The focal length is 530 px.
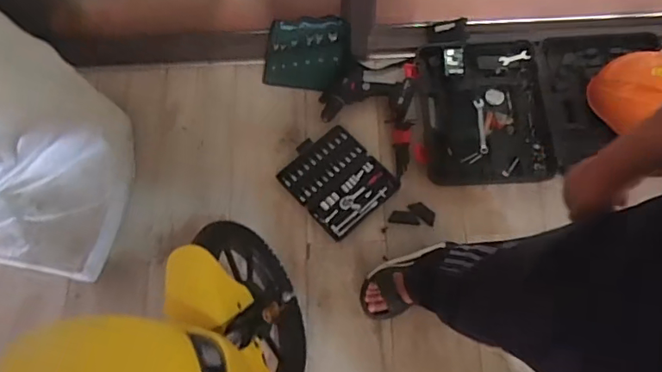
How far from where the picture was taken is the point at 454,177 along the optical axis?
1.377 metres

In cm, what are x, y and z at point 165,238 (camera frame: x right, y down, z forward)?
(-41.3, 13.0, 132.0)

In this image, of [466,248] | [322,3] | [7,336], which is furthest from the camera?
[322,3]

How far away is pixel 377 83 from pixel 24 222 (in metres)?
0.947

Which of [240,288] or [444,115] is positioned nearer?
[240,288]

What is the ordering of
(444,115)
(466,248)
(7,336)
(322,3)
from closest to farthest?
1. (466,248)
2. (7,336)
3. (444,115)
4. (322,3)

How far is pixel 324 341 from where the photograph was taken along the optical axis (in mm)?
1242

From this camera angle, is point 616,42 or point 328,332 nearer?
point 328,332

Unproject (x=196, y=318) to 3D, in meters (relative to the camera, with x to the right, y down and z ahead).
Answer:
(-0.227, 0.223, 0.892)

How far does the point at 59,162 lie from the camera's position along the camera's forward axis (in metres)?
1.236

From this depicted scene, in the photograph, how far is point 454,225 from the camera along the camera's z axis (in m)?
1.359

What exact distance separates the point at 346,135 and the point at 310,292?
0.427 meters

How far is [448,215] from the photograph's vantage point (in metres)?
1.366

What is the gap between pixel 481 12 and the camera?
1.776 meters

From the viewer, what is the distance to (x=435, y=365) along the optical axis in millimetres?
1216

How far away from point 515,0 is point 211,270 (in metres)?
1.364

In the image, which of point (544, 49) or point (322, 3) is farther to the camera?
point (322, 3)

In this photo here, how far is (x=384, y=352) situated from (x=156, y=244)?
2.011ft

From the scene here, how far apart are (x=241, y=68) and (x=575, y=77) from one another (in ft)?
3.056

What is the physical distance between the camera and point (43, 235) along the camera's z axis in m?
1.235

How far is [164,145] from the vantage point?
1383 mm

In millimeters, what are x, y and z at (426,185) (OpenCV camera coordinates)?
(247, -1, 1375)

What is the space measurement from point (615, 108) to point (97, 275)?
135.6 centimetres
